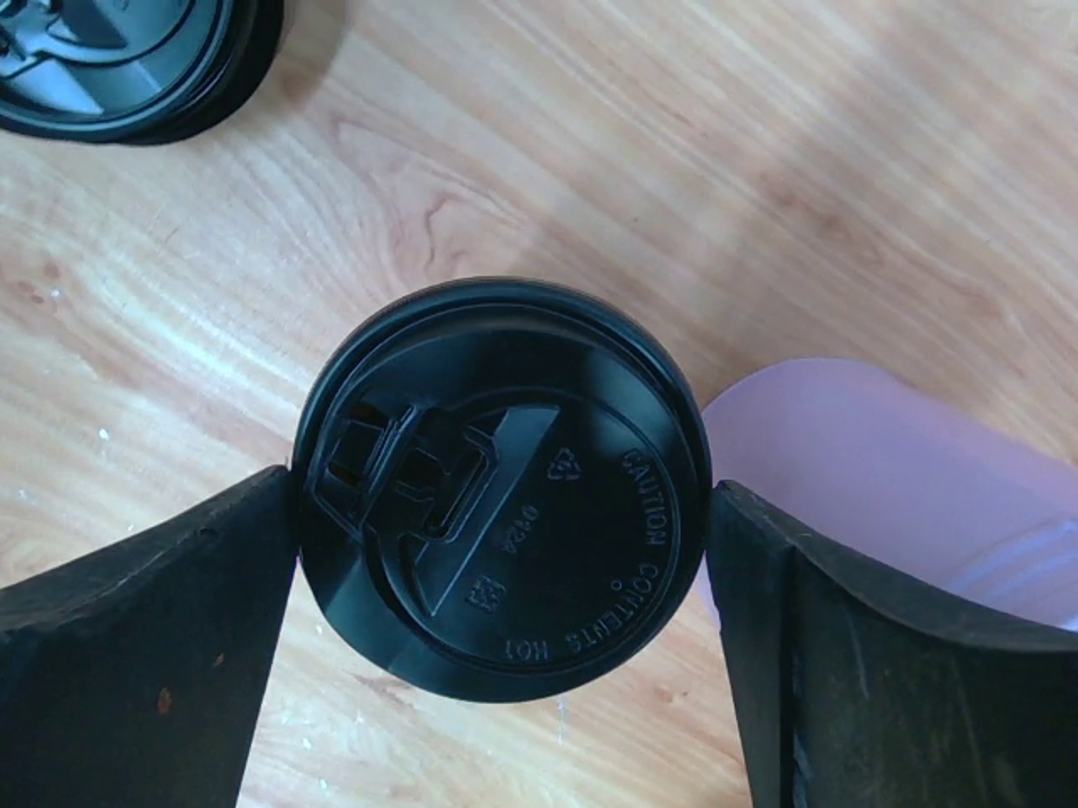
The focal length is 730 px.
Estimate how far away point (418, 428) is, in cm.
13.3
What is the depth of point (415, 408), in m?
0.132
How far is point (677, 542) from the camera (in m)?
0.139
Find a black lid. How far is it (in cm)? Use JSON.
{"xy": [504, 462], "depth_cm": 13.4}
